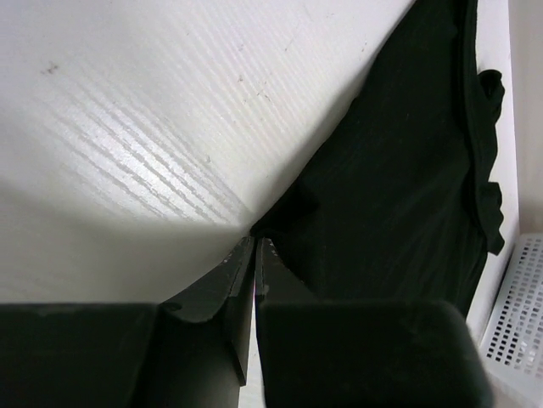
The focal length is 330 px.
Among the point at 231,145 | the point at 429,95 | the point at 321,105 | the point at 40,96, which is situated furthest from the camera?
the point at 429,95

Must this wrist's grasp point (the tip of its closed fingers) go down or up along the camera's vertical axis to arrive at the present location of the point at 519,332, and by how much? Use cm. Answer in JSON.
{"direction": "down", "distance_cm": 19.8}

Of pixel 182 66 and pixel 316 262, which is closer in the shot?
pixel 182 66

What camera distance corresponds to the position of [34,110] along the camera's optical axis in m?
0.089

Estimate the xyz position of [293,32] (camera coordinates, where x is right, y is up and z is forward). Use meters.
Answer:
(0.013, 0.079, 0.147)

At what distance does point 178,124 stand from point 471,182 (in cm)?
31.9

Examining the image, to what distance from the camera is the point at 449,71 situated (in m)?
0.265

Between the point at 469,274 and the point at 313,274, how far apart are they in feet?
1.080

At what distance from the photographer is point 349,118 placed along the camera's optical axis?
0.183m

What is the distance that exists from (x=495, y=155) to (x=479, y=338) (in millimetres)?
401

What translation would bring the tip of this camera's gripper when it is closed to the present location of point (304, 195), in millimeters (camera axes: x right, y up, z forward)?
(24, 23, 17)

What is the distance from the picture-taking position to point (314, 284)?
0.172 m

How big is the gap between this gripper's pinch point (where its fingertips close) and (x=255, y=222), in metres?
0.011

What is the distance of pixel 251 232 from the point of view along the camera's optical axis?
0.152m

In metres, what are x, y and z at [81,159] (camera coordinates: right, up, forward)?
(-0.056, 0.015, 0.099)

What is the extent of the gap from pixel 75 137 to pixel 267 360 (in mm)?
94

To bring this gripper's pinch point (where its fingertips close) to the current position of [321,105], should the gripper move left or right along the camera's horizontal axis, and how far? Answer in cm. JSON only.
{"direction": "right", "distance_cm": 3.3}

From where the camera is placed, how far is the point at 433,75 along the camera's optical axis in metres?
0.247

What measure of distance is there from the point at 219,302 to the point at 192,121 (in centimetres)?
7.2

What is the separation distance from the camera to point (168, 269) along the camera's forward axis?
0.127 meters

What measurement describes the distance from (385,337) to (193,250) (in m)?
0.109

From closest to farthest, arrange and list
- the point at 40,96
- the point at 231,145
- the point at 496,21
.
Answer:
1. the point at 40,96
2. the point at 231,145
3. the point at 496,21

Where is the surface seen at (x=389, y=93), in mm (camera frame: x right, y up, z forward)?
(77, 72, 206)

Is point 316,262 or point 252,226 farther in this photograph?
point 316,262

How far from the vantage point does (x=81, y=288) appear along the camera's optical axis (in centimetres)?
10.7

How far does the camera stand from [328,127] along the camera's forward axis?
177 millimetres

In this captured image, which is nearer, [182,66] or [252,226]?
[182,66]
